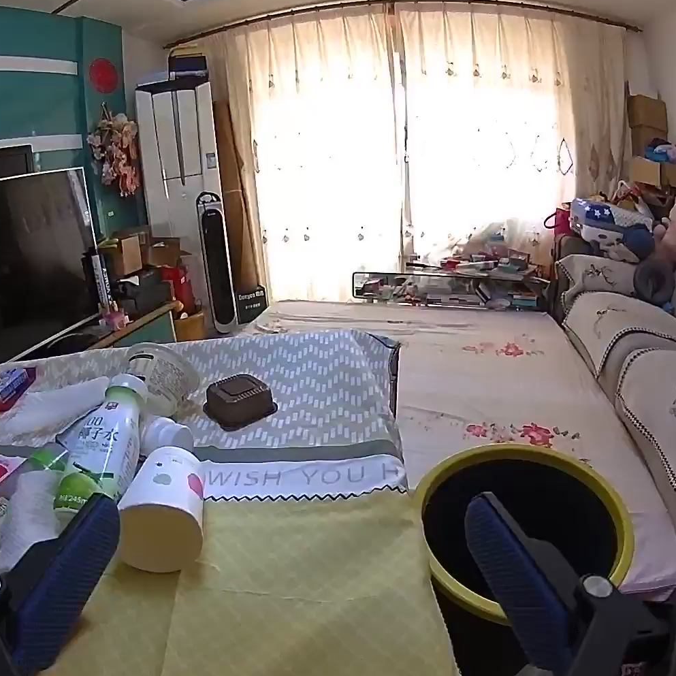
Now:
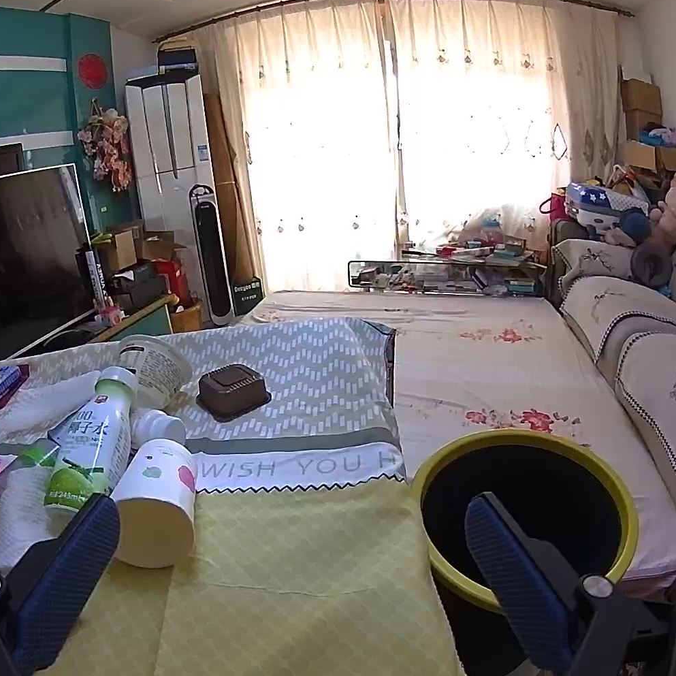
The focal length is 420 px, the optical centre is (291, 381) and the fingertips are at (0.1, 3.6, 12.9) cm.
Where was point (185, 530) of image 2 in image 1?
[195, 537]
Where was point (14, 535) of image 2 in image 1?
[24, 537]
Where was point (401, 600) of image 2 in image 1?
[401, 608]
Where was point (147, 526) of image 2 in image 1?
[155, 531]
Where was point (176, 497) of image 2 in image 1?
[186, 504]
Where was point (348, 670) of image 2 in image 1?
[349, 675]
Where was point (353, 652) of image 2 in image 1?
[354, 657]
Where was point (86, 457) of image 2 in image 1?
[96, 462]
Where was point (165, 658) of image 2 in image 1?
[171, 661]
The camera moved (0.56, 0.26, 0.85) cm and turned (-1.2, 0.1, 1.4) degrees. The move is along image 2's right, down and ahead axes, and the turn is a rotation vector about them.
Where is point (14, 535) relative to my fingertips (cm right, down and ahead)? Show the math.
In image 1: (24, 537)
Lens distortion: too large to triangulate
Depth by eye ≈ 23.0 cm
Right of the camera ≈ -19.3 cm
Down from the camera ≈ 10.7 cm
From the fingertips = (right, down, depth) - fingertips = (-19.3, 10.7, 23.0) - (0.1, 3.6, 12.9) = (-19.4, 7.1, 10.1) cm
Between the fingers? no
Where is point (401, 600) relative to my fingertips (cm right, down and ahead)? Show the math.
In image 1: (401, 608)
Lens distortion: too large to triangulate
Depth by eye ≈ 22.4 cm
Right of the camera ≈ 6.7 cm
Down from the camera ≈ 13.4 cm
From the fingertips = (right, down, depth) - fingertips = (6.7, 13.4, 22.4) - (0.1, 3.6, 12.9) = (6.6, 9.8, 9.5) cm
Between the fingers? no
